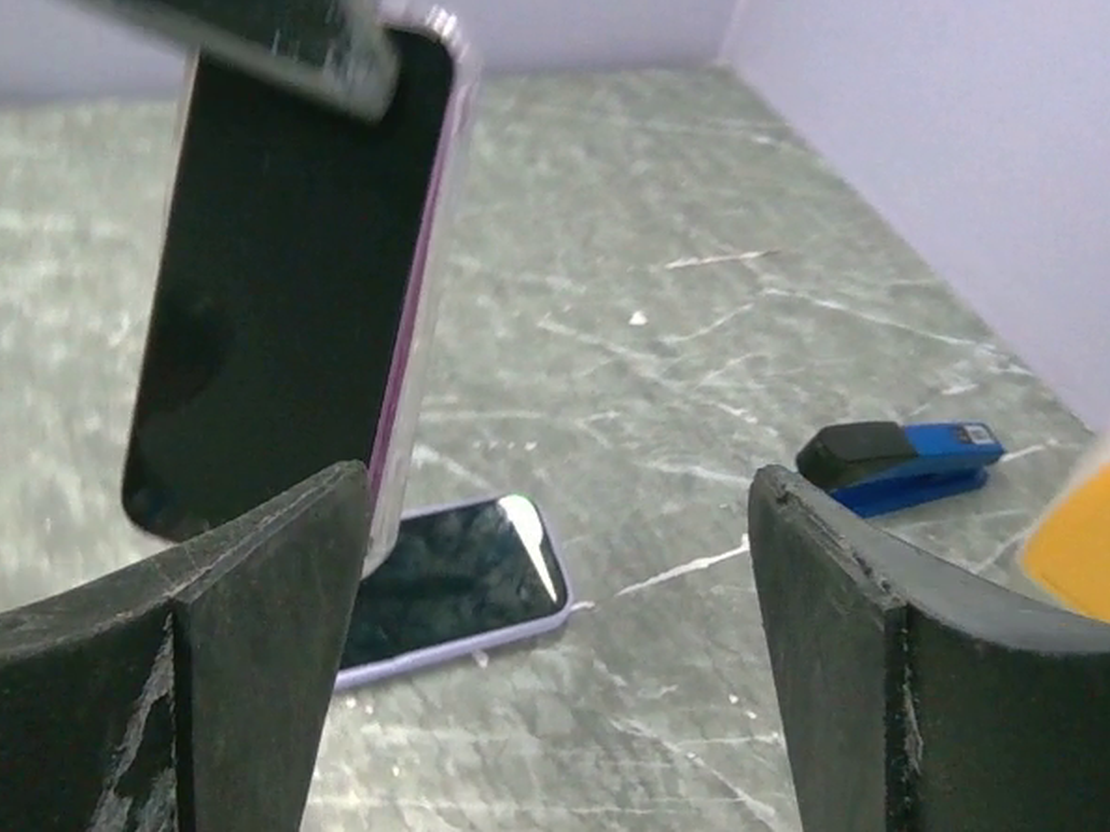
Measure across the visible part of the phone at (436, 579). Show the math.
True size ≈ 7.7 cm
Opposite edges: (417, 511), (459, 658)
Apparent size = √((459 − 417)² + (658 − 511)²) = 153 px
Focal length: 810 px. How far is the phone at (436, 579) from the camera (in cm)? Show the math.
Depth = focal length × true size / apparent size = 810 × 7.7 / 153 = 40.8 cm
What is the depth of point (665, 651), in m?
0.397
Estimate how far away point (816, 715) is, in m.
0.106
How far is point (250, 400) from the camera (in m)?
0.214
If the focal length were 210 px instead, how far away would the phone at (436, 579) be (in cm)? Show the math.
Depth = focal length × true size / apparent size = 210 × 7.7 / 153 = 10.6 cm
